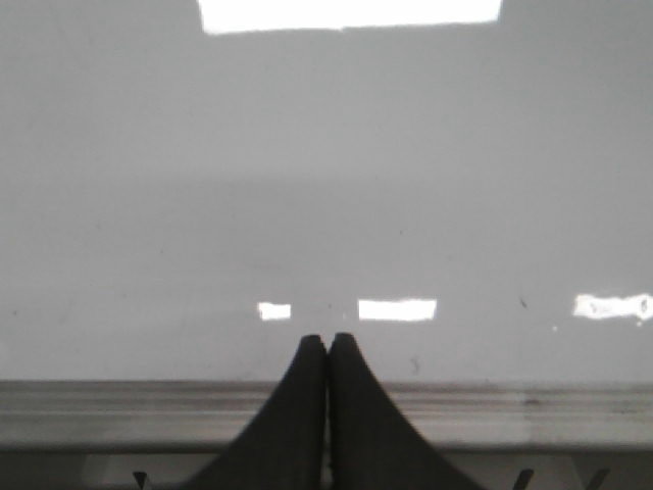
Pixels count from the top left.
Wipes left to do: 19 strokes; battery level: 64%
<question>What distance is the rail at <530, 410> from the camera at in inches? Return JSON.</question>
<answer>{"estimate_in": 6.3}</answer>
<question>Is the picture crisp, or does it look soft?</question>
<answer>The picture looks rather soft, without much fine detail.</answer>
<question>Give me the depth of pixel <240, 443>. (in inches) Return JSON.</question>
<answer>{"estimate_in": 2.8}</answer>
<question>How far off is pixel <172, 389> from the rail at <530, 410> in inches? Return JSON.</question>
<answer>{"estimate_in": 4.5}</answer>
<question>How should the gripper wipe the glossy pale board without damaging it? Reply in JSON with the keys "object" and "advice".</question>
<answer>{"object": "glossy pale board", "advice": "Hold a soft cloth and wipe with light, even pressure, keeping the hard fingertips off the surface."}</answer>
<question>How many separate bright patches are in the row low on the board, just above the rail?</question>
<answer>There are three bright patches in that row.</answer>
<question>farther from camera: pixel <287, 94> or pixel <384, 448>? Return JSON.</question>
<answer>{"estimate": "pixel <287, 94>"}</answer>
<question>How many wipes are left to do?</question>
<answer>There are 19 strokes left to do.</answer>
